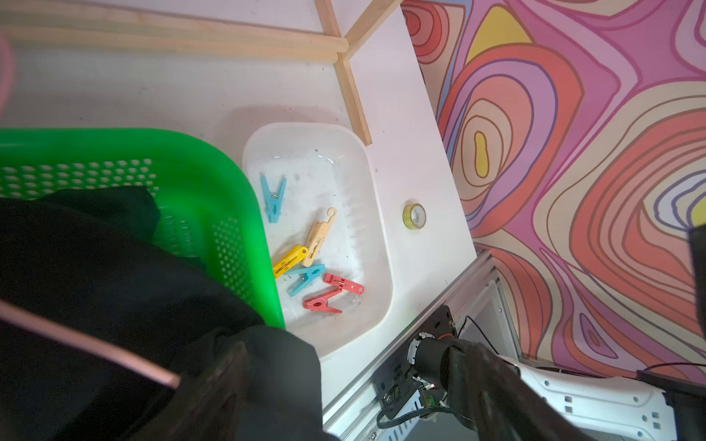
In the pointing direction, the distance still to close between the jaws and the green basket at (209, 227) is 6.5 inches.
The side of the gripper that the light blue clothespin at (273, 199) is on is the left.
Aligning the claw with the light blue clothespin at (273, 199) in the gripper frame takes 4.0 inches left and 1.4 inches down.
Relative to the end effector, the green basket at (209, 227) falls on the left.
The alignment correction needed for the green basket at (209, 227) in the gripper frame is 6.0 inches left and 1.5 inches down.
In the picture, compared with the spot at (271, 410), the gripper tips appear higher.
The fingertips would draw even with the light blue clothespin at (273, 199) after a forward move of 8.9 inches.
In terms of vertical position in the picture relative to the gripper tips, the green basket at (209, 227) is further up.
